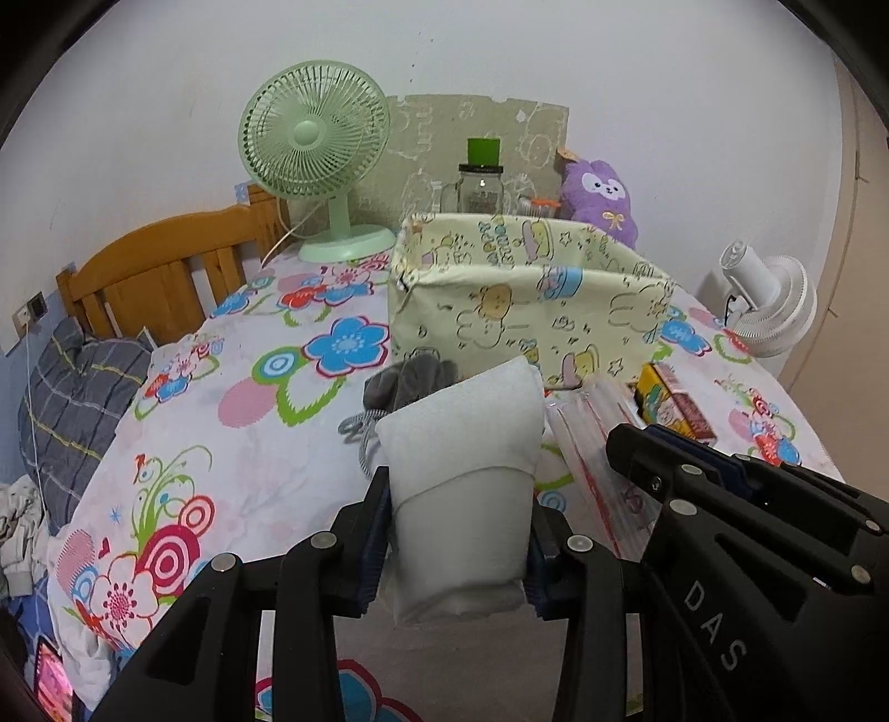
### How wide is the white cloth at x=461, y=450, so I know how far to open the claw, in inches? Return JSON.
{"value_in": 1.6}

### What distance is there between the wooden headboard at x=165, y=296 and the white cloth at x=461, y=450, in inches? Return JSON.
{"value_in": 36.7}

### how far away is the flowered bedspread at x=226, y=455 from the camera in this shot
Report lengths in inches. Return JSON.
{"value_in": 7.9}

